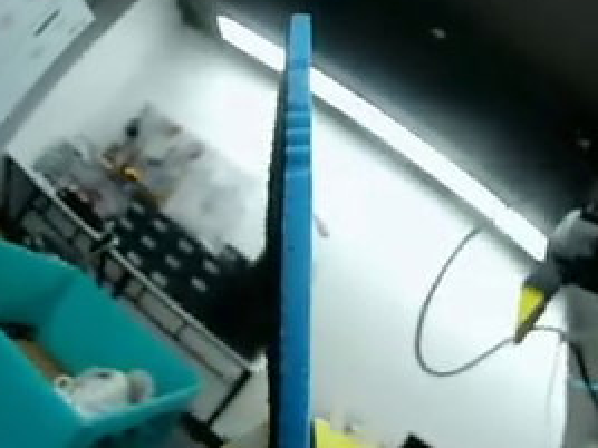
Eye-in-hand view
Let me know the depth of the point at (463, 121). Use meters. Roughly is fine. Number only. 3.2
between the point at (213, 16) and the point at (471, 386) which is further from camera point at (213, 16)
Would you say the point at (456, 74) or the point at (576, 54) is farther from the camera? point at (456, 74)
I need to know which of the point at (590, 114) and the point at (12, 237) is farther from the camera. point at (12, 237)
